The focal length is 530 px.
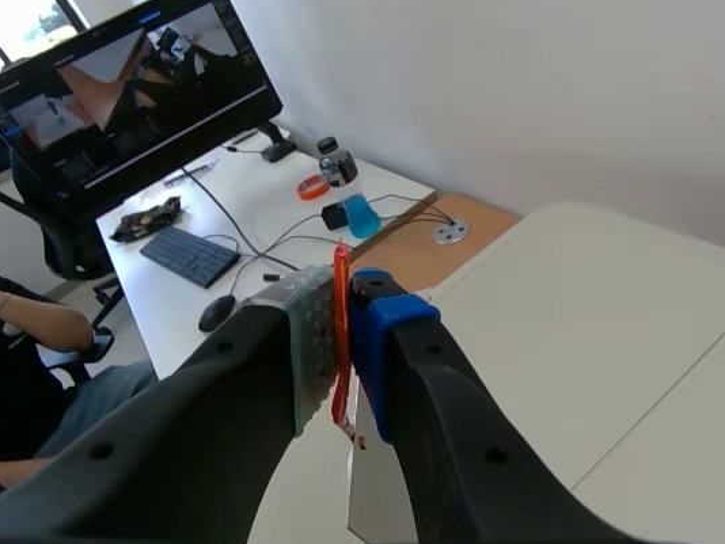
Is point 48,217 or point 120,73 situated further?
point 48,217

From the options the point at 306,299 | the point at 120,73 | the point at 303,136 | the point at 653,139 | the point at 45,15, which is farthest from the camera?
the point at 45,15

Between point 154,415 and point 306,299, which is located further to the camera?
point 306,299

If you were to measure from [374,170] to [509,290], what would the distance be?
0.865 meters

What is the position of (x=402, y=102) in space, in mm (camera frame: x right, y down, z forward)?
(86, -363, 1135)

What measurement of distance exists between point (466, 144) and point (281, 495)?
0.762 meters

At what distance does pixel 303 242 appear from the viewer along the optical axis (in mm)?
1236

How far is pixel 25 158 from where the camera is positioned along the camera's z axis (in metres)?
1.267

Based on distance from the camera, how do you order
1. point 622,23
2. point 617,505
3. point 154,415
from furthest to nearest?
1. point 622,23
2. point 617,505
3. point 154,415

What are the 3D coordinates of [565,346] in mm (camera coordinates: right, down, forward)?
(193, 71, 493)

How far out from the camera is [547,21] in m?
0.701

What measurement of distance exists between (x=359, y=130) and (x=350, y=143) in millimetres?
86

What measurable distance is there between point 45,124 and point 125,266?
41.7 cm

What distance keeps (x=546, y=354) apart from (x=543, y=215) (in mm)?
218

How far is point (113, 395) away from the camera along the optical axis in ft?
4.279

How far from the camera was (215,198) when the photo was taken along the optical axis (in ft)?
5.298

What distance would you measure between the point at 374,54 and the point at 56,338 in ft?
3.317

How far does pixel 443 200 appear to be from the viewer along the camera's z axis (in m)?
1.168

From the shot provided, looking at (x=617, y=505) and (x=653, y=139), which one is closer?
(x=617, y=505)

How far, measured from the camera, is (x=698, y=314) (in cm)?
46.0

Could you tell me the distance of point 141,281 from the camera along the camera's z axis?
1.399 m

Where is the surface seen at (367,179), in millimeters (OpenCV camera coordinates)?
(13, -234, 1355)

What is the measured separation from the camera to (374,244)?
1.141 metres
